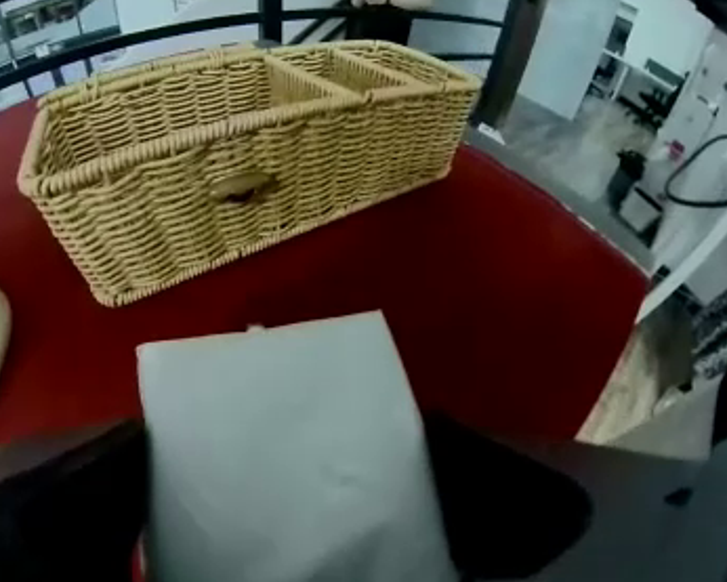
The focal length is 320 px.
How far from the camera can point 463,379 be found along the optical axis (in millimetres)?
183

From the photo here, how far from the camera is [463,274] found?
23.0 cm

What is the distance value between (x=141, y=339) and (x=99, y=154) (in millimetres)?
153

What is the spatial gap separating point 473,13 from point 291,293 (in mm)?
4666

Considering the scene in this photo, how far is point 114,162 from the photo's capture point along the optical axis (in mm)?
98

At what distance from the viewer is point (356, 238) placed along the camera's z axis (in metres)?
0.231

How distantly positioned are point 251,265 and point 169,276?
54 millimetres

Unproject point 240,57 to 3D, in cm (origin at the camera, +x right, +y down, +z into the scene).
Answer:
(-9.1, -18.9, 20.1)

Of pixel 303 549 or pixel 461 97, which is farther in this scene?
pixel 461 97

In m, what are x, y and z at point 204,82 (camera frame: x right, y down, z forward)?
(-0.118, -0.165, 0.195)

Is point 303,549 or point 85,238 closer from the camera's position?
point 303,549

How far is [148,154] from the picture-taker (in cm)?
10.7

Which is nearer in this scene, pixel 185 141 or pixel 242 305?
pixel 185 141

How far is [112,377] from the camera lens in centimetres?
13.7

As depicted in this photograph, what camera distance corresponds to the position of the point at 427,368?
0.600ft

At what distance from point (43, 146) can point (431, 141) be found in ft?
0.884

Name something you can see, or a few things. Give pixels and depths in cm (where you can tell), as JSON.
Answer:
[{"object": "white packet", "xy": [291, 509]}, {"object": "basket", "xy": [240, 152], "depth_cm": 13.8}]

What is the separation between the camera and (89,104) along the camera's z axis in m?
0.145
